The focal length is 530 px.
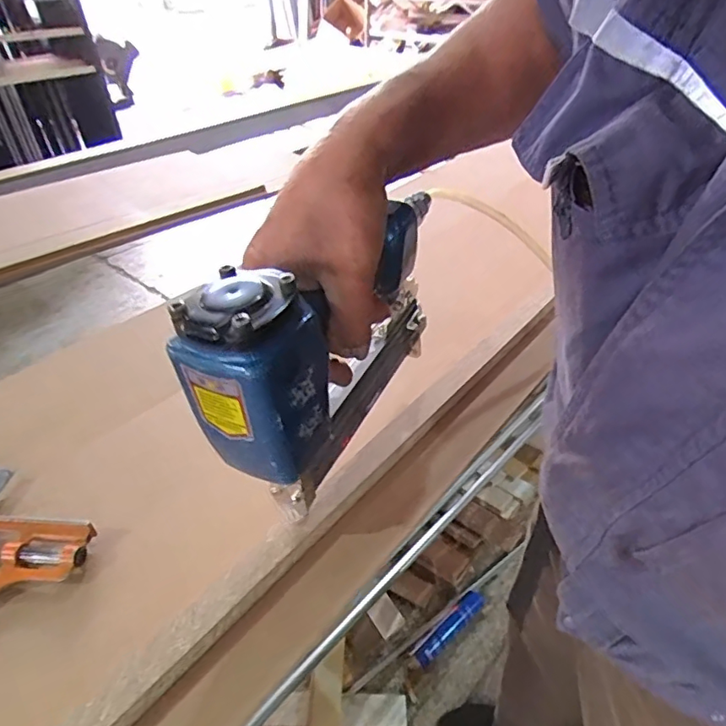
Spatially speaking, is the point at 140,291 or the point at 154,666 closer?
the point at 154,666

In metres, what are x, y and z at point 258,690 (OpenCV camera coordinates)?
(-0.058, 0.181, 0.285)

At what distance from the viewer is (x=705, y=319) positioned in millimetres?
189

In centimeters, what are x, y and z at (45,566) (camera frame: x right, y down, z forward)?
(-20.4, 13.1, 33.2)

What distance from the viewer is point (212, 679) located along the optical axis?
0.290m

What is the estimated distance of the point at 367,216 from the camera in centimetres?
28.1

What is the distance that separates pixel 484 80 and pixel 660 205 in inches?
6.68

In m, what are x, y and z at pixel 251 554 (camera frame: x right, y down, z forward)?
(-0.073, 0.124, 0.337)

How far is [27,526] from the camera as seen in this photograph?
351mm

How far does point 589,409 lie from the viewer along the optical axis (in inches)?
10.00

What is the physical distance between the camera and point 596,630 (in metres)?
0.431

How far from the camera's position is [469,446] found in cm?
43.4

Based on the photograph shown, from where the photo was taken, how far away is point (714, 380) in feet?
0.626

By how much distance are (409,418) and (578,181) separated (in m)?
0.242

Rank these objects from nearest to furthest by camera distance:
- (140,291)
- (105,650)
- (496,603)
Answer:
(105,650) < (496,603) < (140,291)

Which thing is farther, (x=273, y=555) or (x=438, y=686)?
(x=438, y=686)

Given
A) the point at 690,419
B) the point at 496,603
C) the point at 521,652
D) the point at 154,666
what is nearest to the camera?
the point at 690,419

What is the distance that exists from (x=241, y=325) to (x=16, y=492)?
297 millimetres

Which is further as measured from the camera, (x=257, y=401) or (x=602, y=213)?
(x=257, y=401)

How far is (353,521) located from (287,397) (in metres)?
0.163

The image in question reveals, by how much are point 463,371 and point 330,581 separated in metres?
0.228

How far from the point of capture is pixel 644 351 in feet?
0.688

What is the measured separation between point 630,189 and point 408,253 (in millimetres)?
175
